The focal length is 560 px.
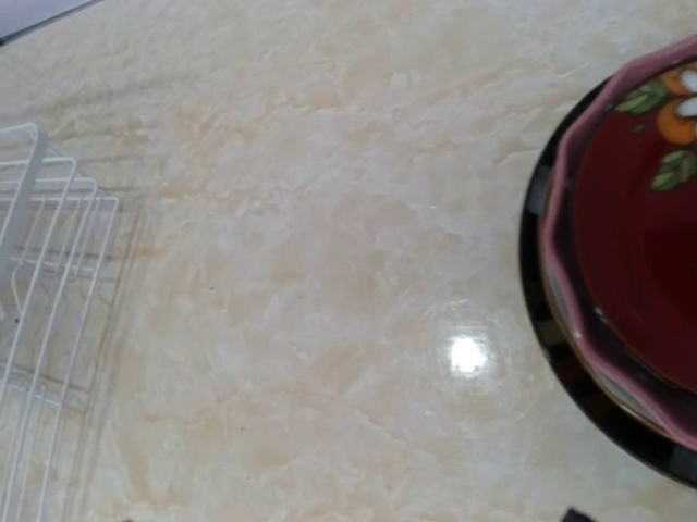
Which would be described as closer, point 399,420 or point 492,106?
point 399,420

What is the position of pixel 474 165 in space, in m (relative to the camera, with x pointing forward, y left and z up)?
(0.325, -0.078, 0.057)

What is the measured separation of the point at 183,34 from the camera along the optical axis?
19.82 inches

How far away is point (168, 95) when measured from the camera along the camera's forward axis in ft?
1.577

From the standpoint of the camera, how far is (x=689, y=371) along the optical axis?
0.610 ft

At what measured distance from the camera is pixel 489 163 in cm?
32.1

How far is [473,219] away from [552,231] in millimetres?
87

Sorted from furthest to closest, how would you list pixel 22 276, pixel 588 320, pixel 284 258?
pixel 22 276, pixel 284 258, pixel 588 320

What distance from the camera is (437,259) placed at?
31.7 cm

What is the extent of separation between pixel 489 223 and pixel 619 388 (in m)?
0.133

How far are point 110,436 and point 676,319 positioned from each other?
37.4 centimetres

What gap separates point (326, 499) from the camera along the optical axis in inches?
11.83

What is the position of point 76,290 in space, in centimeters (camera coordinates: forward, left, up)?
(45.4, 23.1, -2.5)

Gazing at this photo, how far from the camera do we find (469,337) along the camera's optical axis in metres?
0.295

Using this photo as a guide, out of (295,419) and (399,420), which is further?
(295,419)

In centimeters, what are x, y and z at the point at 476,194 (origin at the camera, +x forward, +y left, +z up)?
(31.9, -7.8, 4.0)

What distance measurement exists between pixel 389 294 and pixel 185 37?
34.3 centimetres

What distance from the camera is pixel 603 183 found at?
0.226 metres

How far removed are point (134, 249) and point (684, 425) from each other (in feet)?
1.299

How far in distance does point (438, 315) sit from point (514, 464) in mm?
90

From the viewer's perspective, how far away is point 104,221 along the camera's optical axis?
0.466m

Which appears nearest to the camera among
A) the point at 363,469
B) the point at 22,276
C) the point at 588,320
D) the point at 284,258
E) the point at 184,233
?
the point at 588,320
